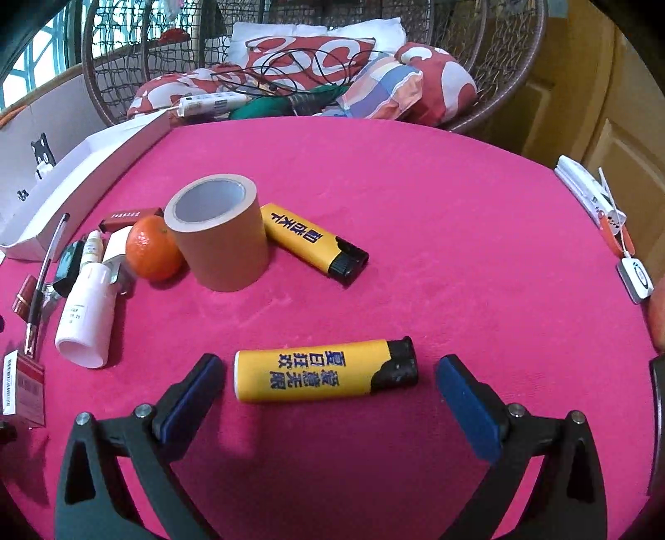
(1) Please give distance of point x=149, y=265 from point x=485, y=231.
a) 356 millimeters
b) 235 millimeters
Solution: b
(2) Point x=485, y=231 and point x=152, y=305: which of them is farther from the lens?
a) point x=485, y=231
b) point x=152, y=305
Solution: a
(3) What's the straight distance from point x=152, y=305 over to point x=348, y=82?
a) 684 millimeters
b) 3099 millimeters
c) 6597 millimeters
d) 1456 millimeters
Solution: a
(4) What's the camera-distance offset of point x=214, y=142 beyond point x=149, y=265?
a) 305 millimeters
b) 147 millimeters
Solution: b
